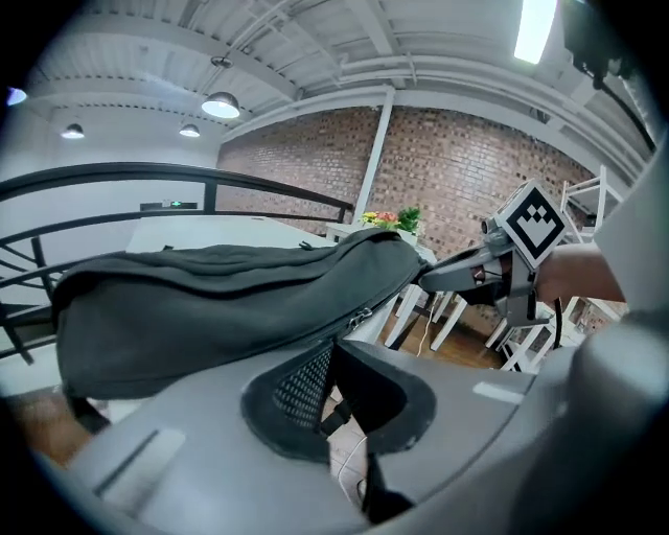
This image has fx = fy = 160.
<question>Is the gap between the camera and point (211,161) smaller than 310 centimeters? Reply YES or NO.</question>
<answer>NO</answer>
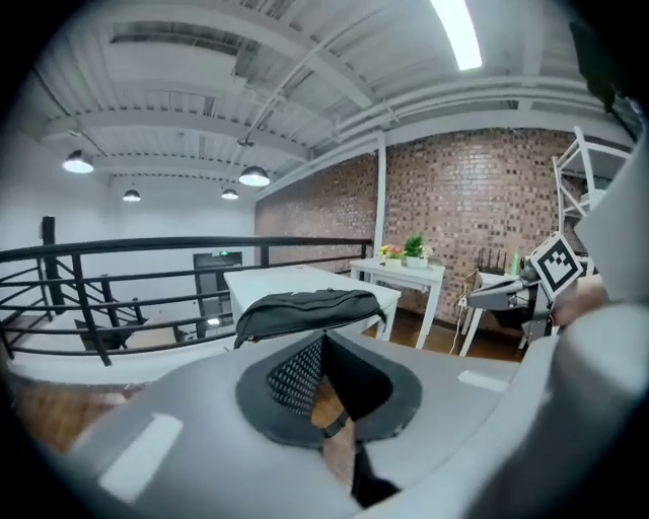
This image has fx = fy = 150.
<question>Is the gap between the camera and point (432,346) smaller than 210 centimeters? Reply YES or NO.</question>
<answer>YES</answer>
